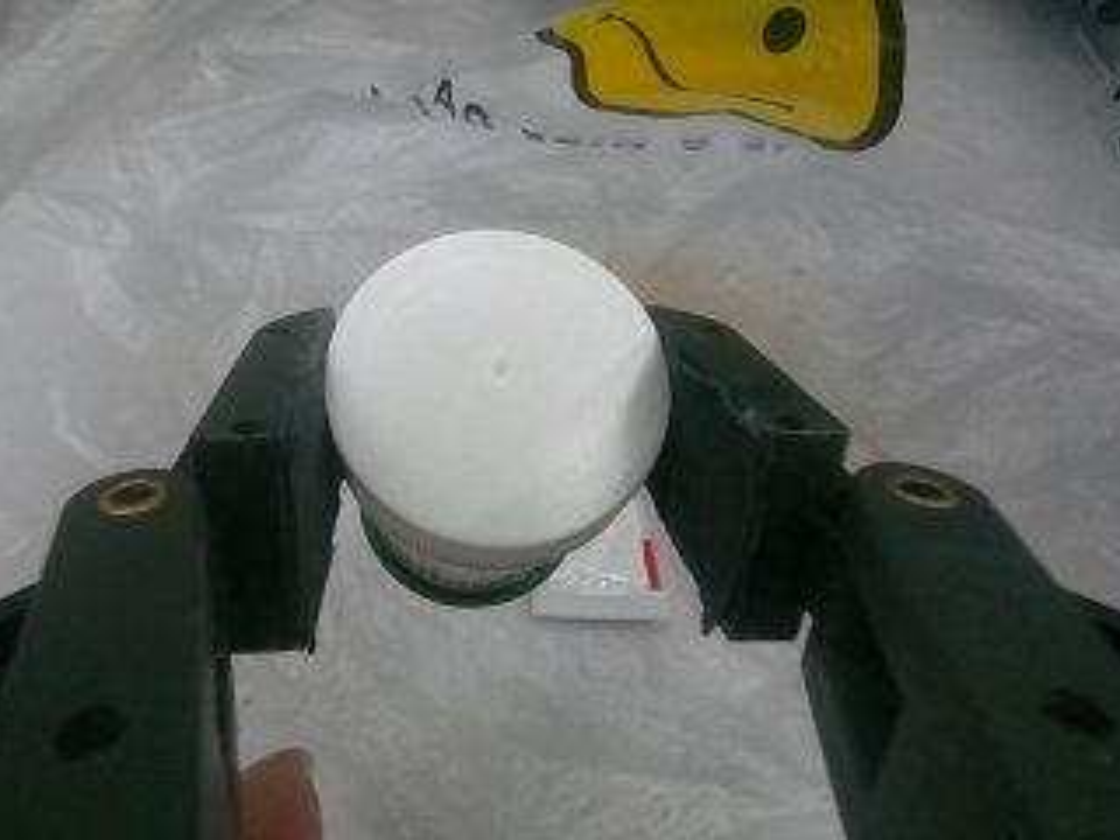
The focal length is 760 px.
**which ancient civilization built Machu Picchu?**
The Inca built Machu Picchu in the 15th century.

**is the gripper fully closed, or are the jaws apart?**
The jaws are apart, with a white-lidded container between them.

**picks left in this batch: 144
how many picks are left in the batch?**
144 picks

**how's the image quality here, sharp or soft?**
It's a bit soft and grainy, with fine detail blurred.

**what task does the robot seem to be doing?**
Grasping a white-lidded container

**What's the white-capped jar @ column 502, row 411's width? Use centimeters. Answer in JSON.**
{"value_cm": 3.8}

